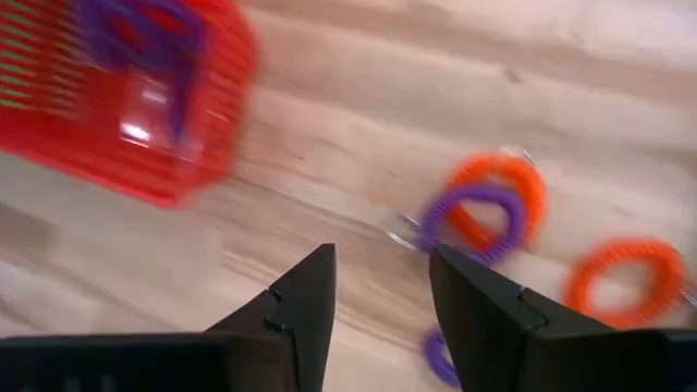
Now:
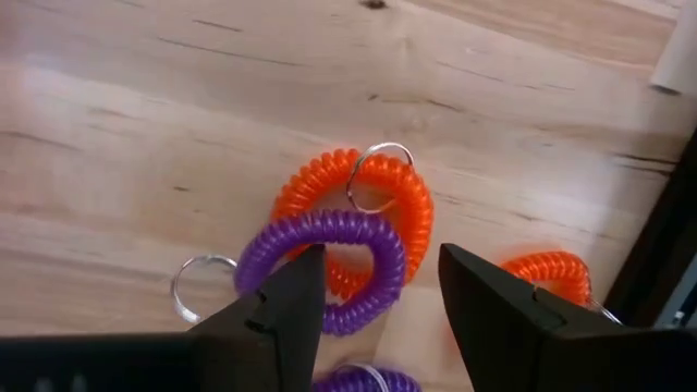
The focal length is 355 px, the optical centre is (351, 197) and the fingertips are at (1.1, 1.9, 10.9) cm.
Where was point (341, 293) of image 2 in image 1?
[481, 243]
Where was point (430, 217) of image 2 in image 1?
[547, 202]
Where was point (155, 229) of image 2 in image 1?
[371, 194]
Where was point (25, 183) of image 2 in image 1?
[315, 165]
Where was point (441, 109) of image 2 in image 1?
[551, 133]
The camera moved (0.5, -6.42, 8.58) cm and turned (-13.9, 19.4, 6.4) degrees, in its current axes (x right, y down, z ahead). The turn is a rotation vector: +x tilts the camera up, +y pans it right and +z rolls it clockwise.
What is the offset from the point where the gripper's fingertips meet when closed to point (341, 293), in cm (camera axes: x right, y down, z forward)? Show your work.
Same point in image 1: (481, 243)
Lens distortion: small
With the camera's turn undone = (481, 243) rotated by (13.9, -19.4, -6.4) degrees = (355, 148)
Shift in y = 148 - 293 = -145 px
Pixels from centre = 148 - 197 = -49 px
Depth = (focal length × move down - pixels from centre × move ahead) / shift = (355 × (-6.42) - (-49) × 8.58) / (-145) = (-2279.1 - (-420.42)) / (-145) = -1858.68 / (-145) = 12.8 cm
Right of the camera = (x - centre x) × depth / focal length = (341 - 351) × 12.8 / 355 = -0.4 cm
Down from the camera = (y - centre y) × depth / focal length = (293 - 197) × 12.8 / 355 = 3.5 cm
Offset = (right, down, depth) - fingertips = (-0.4, 3.5, 12.8) - (1.1, 1.9, 10.9) = (-1.5, 1.6, 1.9) cm
Between the fingers? no
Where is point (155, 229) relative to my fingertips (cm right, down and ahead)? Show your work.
Same point in image 1: (371, 194)
Lens distortion: small
With the camera's turn undone = (371, 194) rotated by (13.9, -19.4, -6.4) degrees = (241, 108)
Shift in y = 108 - 229 = -121 px
Pixels from centre = 108 - 197 = -89 px
Depth = (focal length × move down - pixels from centre × move ahead) / shift = (355 × (-6.42) - (-89) × 8.58) / (-121) = (-2279.1 - (-763.62)) / (-121) = -1515.48 / (-121) = 12.5 cm
Right of the camera = (x - centre x) × depth / focal length = (155 - 351) × 12.5 / 355 = -6.9 cm
Down from the camera = (y - centre y) × depth / focal length = (229 - 197) × 12.5 / 355 = 1.1 cm
Offset = (right, down, depth) - fingertips = (-6.9, 1.1, 12.5) - (1.1, 1.9, 10.9) = (-8.0, -0.8, 1.6) cm
Between the fingers? no
